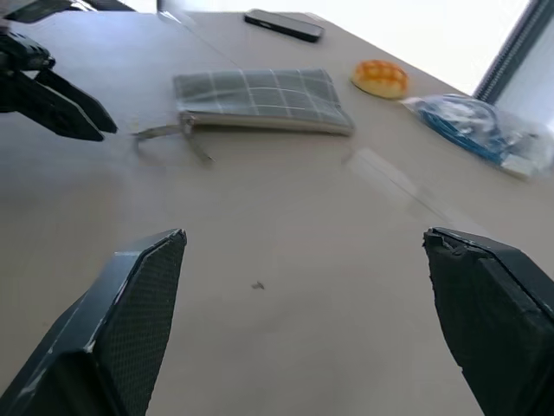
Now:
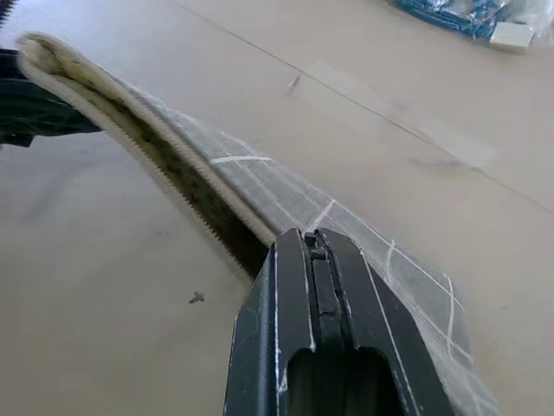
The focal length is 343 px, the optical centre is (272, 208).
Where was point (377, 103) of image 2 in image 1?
[410, 187]
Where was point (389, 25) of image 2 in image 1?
[422, 137]
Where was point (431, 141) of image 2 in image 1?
[451, 222]
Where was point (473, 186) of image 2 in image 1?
hidden
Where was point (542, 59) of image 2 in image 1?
[542, 187]
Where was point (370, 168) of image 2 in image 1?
[401, 228]
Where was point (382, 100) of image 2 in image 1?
[413, 186]
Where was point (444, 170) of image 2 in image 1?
hidden
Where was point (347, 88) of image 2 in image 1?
[387, 171]
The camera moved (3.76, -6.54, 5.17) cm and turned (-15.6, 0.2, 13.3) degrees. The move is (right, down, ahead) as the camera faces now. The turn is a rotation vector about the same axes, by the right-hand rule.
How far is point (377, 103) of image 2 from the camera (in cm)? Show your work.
Match in image 1: (410, 187)
Lens distortion: small
Corrected for the turn = (410, 187) rotated by (15.6, -0.2, -13.3) degrees = (398, 56)
Parallax in y = 56 - 103 = -47 px
Pixels from centre = 56 - 208 = -152 px
Depth = (focal length * move down - pixels from centre * move ahead) / parallax = (343 * (-6.54) - (-152) * 5.17) / (-47) = (-2243.22 - (-785.84)) / (-47) = -1457.38 / (-47) = 31.0 cm
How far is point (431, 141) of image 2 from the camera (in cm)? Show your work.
Match in image 1: (451, 222)
Lens distortion: small
Corrected for the turn = (451, 222) rotated by (15.6, -0.2, -13.3) degrees = (444, 84)
Parallax in y = 84 - 141 = -57 px
Pixels from centre = 84 - 208 = -124 px
Depth = (focal length * move down - pixels from centre * move ahead) / parallax = (343 * (-6.54) - (-124) * 5.17) / (-57) = (-2243.22 - (-641.08)) / (-57) = -1602.14 / (-57) = 28.1 cm
